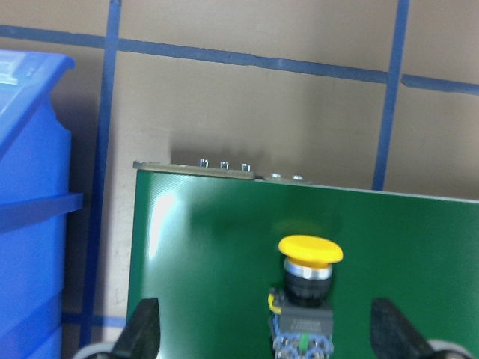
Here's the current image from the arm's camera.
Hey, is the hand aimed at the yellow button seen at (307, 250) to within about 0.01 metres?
no
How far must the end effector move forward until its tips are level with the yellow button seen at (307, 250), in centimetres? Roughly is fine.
7 centimetres along the approach axis.
